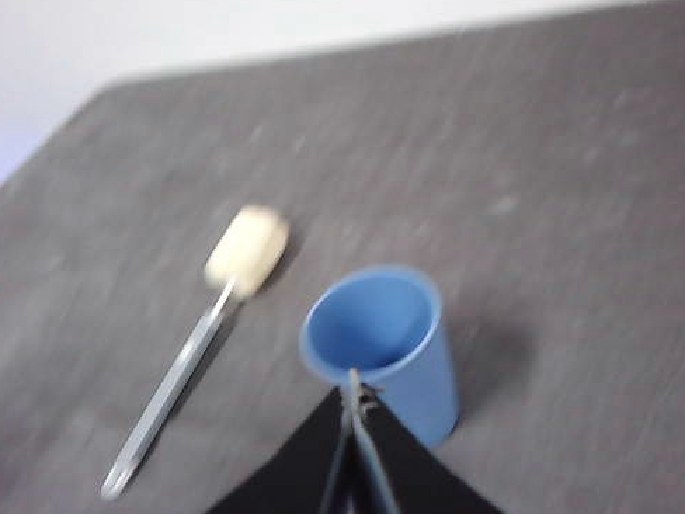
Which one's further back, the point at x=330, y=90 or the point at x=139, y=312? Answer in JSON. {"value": "point at x=330, y=90"}
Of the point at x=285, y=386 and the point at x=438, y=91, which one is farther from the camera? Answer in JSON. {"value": "point at x=438, y=91"}
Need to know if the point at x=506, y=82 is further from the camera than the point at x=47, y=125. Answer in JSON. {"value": false}
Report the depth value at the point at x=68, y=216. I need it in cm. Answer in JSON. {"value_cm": 80}
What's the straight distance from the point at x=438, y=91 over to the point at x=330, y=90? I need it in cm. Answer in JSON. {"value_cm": 15}
